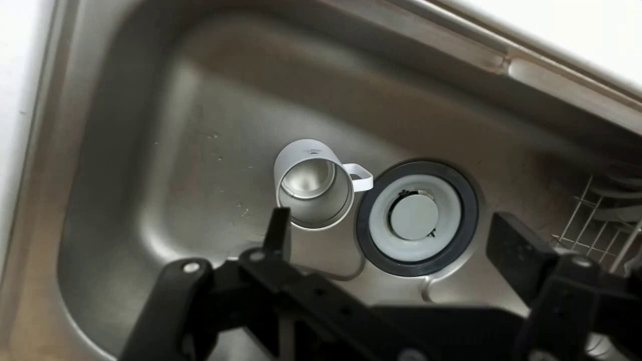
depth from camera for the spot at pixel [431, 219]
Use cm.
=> 56.4 cm
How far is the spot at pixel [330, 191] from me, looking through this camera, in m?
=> 0.482 m
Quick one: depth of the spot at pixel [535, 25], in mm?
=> 271 mm
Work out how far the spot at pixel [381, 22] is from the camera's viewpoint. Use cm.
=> 28.5 cm
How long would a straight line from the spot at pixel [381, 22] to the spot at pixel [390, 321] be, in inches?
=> 10.1 in
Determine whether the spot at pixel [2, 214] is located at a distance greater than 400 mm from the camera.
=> No
